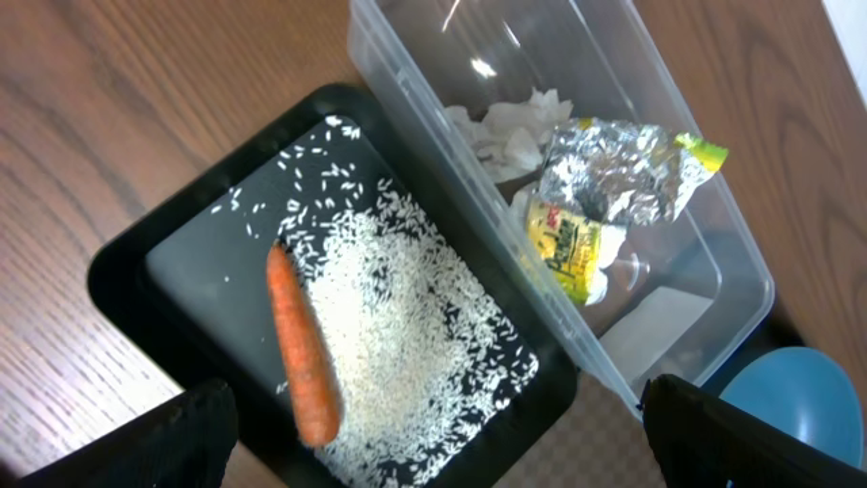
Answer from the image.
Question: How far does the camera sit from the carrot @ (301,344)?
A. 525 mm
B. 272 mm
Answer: B

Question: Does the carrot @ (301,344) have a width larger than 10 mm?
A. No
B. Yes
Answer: B

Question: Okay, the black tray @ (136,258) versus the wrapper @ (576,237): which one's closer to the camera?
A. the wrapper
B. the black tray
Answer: B

